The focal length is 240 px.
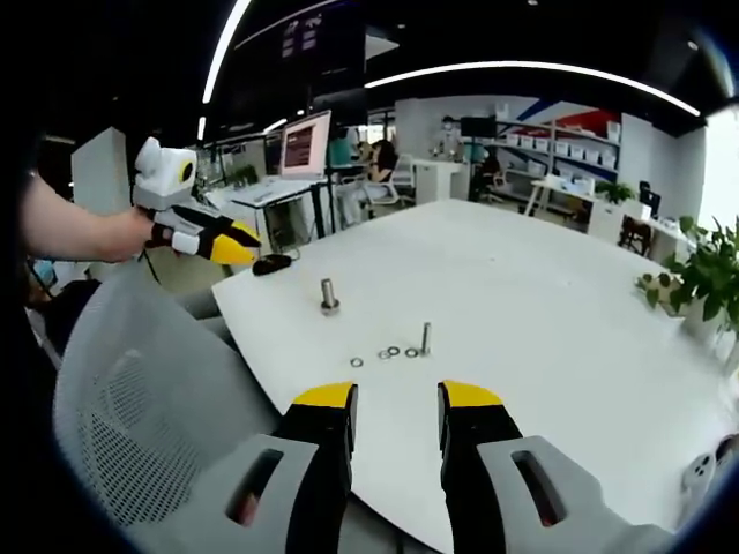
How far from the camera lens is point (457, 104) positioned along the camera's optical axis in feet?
15.494

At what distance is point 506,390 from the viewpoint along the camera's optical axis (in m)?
0.271

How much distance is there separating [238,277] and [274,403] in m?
0.422

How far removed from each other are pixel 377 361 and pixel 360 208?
2.514 m

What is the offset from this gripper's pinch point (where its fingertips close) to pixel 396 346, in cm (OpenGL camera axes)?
(0.2, -5.2, -23.1)

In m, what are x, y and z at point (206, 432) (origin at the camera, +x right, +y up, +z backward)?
(-0.201, -0.173, -0.170)

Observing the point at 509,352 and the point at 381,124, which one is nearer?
the point at 509,352

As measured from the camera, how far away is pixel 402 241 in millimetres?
719

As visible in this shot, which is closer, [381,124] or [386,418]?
[386,418]

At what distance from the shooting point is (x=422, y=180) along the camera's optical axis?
141.85 inches

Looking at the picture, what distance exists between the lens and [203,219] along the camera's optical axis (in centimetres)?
23.0

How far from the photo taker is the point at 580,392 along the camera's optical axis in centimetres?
23.8

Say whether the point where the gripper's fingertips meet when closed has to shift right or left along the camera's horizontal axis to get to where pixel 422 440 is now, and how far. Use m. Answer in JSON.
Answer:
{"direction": "right", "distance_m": 0.027}

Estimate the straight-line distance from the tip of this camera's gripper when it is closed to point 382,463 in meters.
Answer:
0.162

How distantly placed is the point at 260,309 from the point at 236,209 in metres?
1.719

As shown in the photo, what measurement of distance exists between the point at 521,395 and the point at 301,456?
1.017 feet

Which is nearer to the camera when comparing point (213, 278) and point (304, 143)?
point (304, 143)

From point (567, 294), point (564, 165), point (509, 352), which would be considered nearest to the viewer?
point (509, 352)

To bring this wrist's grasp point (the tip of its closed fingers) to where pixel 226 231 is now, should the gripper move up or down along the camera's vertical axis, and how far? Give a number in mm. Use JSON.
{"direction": "up", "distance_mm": 110}

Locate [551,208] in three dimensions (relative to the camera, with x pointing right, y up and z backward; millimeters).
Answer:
(3251, 1348, -3943)

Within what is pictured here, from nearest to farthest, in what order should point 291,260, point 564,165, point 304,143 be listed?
point 291,260 < point 304,143 < point 564,165

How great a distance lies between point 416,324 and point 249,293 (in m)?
0.376

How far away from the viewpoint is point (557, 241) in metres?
0.730

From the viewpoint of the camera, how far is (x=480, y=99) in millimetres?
4343

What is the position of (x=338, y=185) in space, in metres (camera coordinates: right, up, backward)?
(-0.554, 1.026, -2.592)

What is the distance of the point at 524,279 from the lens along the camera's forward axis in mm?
510

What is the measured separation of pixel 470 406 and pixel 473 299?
1.306ft
